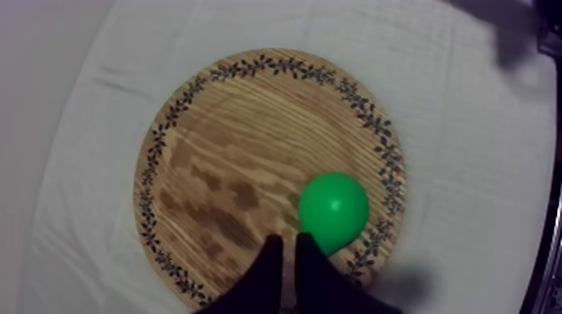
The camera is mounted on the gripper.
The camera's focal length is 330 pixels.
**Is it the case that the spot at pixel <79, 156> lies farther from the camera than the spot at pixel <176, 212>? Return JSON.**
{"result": true}

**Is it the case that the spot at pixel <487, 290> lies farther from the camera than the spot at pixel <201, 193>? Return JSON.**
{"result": false}

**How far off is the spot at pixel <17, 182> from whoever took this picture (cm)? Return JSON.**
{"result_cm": 38.7}

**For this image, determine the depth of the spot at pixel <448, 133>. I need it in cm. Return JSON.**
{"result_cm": 31.8}

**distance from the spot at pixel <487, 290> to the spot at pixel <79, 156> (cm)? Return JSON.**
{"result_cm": 61.8}

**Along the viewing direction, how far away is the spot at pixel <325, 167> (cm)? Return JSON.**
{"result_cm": 35.3}

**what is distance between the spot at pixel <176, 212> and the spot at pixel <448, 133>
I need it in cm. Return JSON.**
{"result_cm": 33.8}

